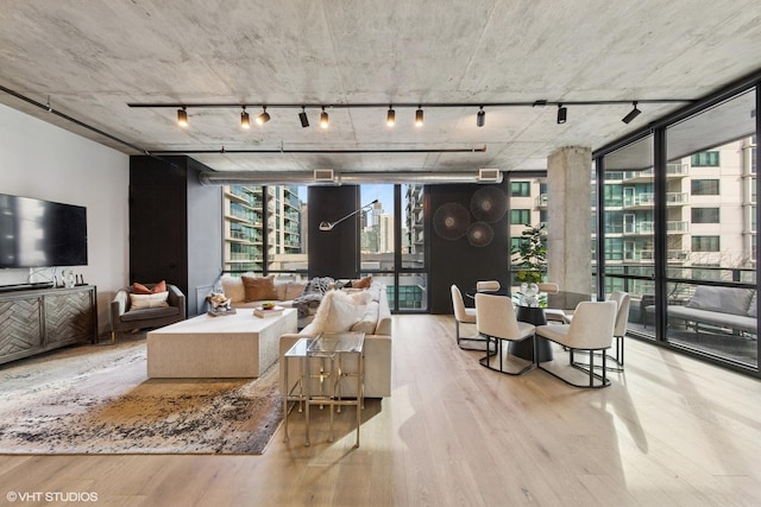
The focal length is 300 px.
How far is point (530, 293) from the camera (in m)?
3.721
